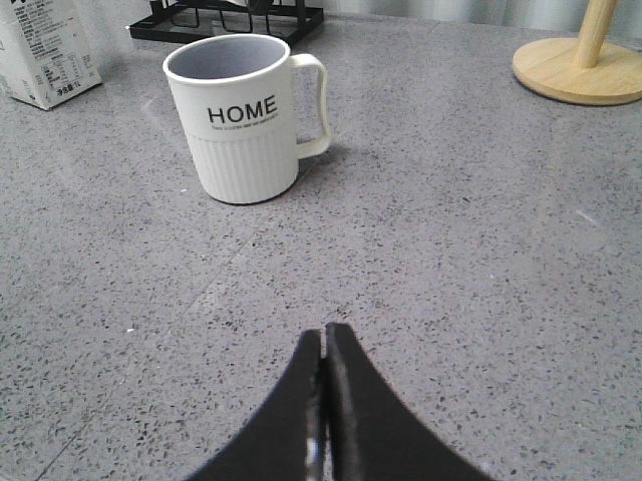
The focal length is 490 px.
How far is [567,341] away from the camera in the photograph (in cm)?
24.9

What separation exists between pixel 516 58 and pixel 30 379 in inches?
18.66

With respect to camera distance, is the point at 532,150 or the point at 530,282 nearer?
the point at 530,282

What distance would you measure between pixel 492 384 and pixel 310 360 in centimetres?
16.6

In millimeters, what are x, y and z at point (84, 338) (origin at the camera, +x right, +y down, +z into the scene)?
(-131, 59, 271)

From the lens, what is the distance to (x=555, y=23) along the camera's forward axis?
584mm

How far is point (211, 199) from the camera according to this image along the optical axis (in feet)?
1.20

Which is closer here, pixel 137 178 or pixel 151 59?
pixel 137 178

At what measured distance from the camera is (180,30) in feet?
2.16

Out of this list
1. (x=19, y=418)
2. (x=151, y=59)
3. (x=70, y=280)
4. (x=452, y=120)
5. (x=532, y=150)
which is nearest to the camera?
(x=19, y=418)

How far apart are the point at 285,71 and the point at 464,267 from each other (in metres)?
0.16

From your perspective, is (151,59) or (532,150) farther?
(151,59)

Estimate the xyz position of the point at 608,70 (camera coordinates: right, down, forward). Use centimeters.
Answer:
(25.5, -14.4, 44.6)

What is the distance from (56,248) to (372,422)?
320mm

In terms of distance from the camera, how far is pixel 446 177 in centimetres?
36.5

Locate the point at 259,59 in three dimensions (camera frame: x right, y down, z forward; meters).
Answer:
(-0.045, -0.117, 0.338)

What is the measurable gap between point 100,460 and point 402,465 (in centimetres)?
20.1

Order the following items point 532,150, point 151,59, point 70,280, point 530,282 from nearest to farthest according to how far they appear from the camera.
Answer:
point 530,282
point 70,280
point 532,150
point 151,59

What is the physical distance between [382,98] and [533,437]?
34.0 centimetres

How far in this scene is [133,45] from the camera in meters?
0.65

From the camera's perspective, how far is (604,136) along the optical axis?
0.39 metres

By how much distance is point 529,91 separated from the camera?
1.507ft

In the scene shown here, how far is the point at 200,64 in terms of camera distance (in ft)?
1.10
